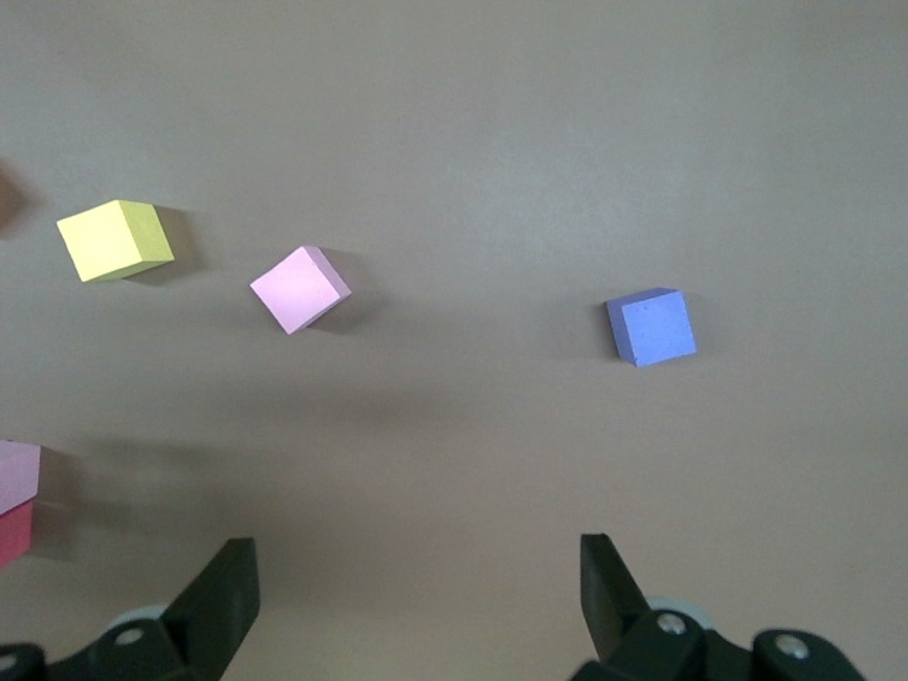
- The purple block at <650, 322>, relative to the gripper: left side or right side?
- right
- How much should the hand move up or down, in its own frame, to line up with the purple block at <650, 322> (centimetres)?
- Move 3.8 cm up.
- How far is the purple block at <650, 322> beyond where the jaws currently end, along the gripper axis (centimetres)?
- I'd say 35.4 cm.
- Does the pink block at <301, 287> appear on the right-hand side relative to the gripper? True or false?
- false
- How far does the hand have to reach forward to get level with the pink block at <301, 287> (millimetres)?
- 358 mm ahead.
